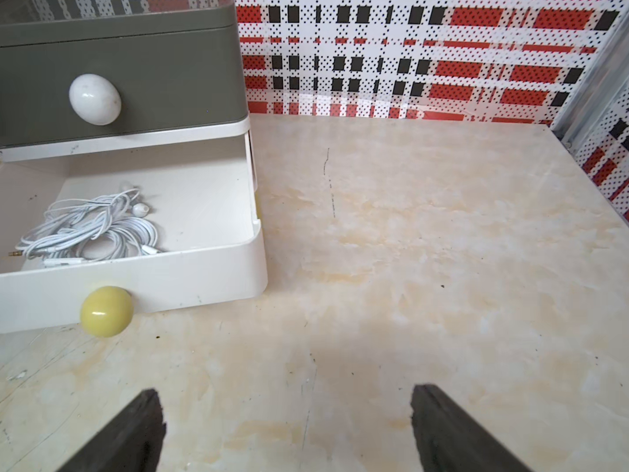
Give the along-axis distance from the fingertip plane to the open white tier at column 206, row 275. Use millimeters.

101mm

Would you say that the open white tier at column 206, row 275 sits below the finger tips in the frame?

No

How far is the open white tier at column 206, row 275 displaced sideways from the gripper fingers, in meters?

Left: 0.053m

